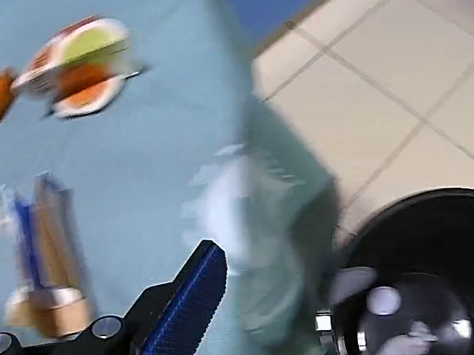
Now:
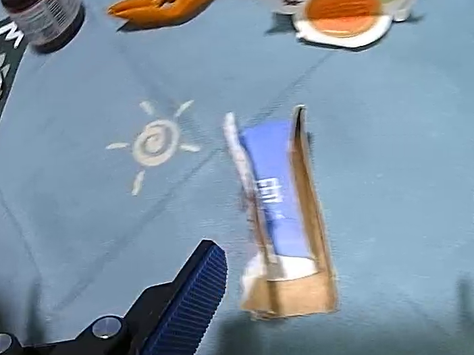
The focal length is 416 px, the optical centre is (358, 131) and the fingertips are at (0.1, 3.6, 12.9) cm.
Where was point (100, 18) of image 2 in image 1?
out of view
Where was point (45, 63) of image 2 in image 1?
out of view
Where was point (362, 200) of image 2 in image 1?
[103, 234]
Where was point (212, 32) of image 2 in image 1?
[13, 126]
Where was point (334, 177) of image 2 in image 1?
[90, 220]
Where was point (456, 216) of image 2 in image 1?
[169, 233]
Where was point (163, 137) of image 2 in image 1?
out of view
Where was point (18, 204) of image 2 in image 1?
out of view
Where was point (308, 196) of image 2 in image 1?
[54, 240]
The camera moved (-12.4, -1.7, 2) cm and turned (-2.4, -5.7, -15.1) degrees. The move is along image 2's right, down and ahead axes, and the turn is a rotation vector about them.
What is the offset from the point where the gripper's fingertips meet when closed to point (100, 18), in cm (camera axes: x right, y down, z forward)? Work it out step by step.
In image 1: out of view, so can't triangulate
Depth ≈ 21.2 cm
Right of the camera ≈ -15.8 cm
Down from the camera ≈ -6.9 cm
Offset = (right, down, depth) − fingertips = (-15.8, -6.9, 21.2) − (0.1, 3.6, 12.9) = (-15.9, -10.5, 8.3) cm
Is that point where the fingertips would close? no
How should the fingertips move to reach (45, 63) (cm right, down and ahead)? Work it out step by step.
In image 1: out of view, so can't triangulate
Depth ≈ 19.7 cm
Right of the camera ≈ -19.0 cm
Down from the camera ≈ -4.1 cm
Offset = (right, down, depth) − fingertips = (-19.0, -4.1, 19.7) − (0.1, 3.6, 12.9) = (-19.1, -7.7, 6.8) cm
Is that point where the fingertips would close? no
